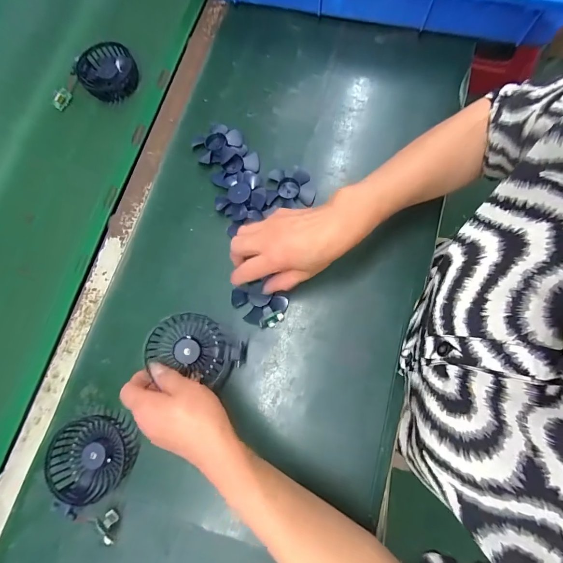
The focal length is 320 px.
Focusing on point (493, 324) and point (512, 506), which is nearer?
point (512, 506)

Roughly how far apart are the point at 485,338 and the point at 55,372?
0.48m

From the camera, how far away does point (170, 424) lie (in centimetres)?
28.9

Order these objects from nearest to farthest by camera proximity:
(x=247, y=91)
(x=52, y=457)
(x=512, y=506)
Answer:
(x=512, y=506)
(x=52, y=457)
(x=247, y=91)

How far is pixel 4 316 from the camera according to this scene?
787 mm

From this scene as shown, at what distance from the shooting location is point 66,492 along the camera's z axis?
1.155 feet

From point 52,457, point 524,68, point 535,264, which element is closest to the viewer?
point 535,264

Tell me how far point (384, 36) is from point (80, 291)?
0.59 metres

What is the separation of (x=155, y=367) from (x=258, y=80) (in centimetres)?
43.8

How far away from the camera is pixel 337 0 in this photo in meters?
0.48

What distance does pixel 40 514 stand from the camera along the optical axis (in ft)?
1.18

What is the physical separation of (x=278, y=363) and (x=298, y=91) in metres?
0.40

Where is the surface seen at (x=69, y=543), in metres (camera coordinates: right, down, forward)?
(-0.233, 0.288, 0.351)

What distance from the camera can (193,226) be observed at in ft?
1.44

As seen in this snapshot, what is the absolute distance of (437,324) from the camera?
28.4 centimetres

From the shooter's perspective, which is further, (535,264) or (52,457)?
(52,457)

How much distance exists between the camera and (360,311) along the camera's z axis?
411 millimetres

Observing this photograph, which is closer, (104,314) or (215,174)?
(104,314)

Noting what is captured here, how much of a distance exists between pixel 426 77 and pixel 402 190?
285 millimetres

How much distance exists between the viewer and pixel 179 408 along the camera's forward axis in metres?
0.30

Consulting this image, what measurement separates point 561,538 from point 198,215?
446 mm

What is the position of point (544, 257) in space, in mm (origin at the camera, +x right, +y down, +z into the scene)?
(186, -17, 226)

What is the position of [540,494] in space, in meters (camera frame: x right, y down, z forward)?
(0.154, 0.126, 0.190)
